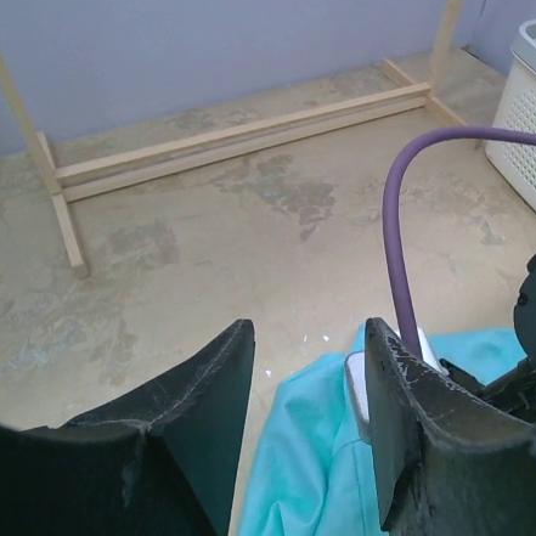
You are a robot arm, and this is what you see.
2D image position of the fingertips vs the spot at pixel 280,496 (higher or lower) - higher
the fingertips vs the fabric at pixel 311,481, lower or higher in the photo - higher
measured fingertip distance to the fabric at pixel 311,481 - 280 mm
